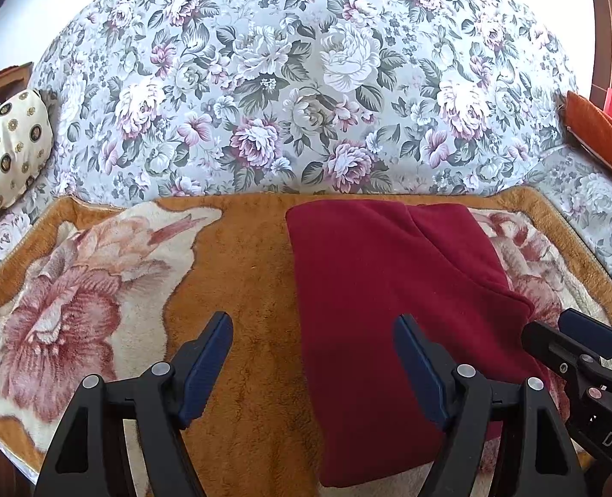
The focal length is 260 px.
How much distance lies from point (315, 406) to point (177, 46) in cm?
55.9

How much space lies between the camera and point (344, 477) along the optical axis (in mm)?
104

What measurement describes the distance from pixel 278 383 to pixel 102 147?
527 millimetres

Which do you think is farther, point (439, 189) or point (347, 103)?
point (439, 189)

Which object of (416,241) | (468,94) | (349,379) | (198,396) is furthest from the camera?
(468,94)

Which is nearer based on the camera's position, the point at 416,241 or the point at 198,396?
the point at 198,396

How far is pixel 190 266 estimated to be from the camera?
11.38 inches

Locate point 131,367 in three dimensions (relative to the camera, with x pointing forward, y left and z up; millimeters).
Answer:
(182, 158, -106)

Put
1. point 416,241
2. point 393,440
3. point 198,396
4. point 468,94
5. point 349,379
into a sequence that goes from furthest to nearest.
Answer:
1. point 468,94
2. point 416,241
3. point 349,379
4. point 393,440
5. point 198,396

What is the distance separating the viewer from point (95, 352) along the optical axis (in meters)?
0.185

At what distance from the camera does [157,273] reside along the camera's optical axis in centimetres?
27.8

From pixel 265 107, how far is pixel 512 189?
0.480m

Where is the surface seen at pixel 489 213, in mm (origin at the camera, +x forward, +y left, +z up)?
(363, -306, 61)

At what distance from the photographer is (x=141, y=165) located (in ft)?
1.305

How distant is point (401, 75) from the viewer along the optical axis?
36.3 cm

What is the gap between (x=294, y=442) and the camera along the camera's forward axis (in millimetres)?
148

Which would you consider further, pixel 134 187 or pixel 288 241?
pixel 134 187

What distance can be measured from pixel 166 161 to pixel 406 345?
17.97 inches

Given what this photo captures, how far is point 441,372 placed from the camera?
0.071 meters

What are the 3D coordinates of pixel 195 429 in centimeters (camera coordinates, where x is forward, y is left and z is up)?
(15.1, 8.4, -13.4)

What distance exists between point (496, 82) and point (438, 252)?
0.454m

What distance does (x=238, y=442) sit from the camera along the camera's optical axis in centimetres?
14.6

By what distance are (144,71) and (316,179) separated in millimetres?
400
